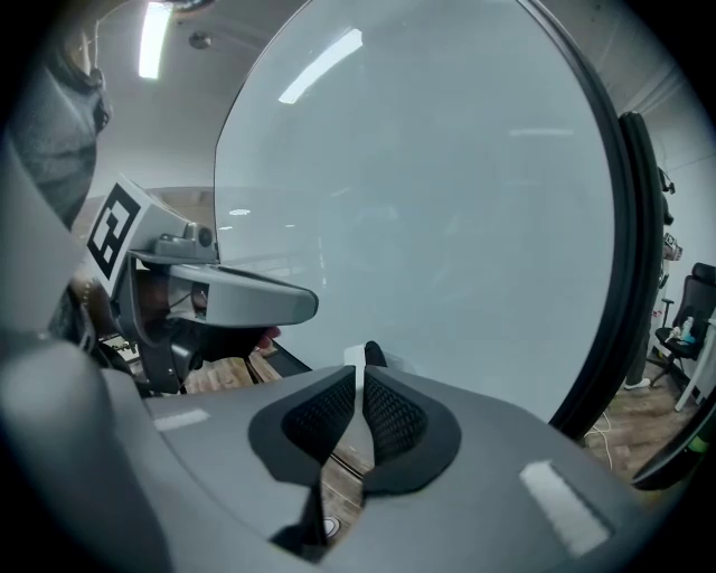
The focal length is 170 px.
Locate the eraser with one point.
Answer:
(352, 357)

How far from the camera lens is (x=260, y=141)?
285 mm

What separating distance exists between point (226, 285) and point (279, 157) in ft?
0.964

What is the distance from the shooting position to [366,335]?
20.6 cm

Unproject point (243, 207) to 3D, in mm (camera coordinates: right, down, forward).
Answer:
(-330, -216, 403)

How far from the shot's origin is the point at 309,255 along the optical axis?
250mm

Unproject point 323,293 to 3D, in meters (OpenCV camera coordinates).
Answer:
(-0.052, 0.015, 0.246)

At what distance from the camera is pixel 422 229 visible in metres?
0.137

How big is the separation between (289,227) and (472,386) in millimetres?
332

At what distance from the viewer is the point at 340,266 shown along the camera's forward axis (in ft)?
0.698

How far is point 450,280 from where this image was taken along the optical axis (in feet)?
0.428

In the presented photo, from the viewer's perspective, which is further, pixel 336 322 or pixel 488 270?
pixel 336 322

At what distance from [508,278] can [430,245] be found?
6.7 cm

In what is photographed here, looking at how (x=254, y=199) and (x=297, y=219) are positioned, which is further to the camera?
(x=254, y=199)

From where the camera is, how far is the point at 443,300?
0.452ft

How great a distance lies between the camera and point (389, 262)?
166 mm

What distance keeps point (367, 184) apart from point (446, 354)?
0.612 ft

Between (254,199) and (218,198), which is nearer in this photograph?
(254,199)
